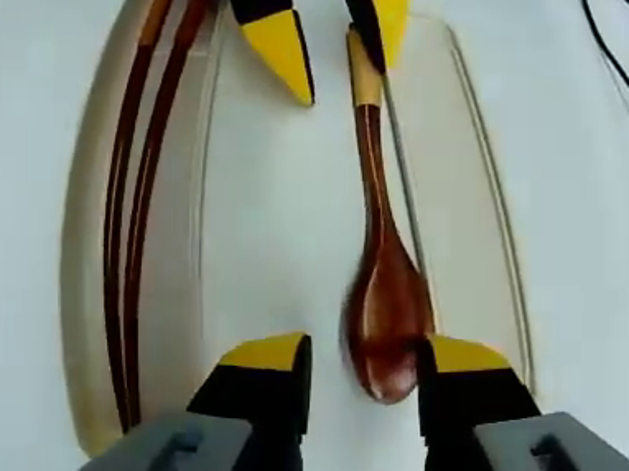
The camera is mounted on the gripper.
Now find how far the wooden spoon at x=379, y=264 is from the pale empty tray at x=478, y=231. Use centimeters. 5.7 cm
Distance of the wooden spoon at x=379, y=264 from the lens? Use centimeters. 13.7 cm
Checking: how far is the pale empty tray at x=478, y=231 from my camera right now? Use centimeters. 15.5 cm
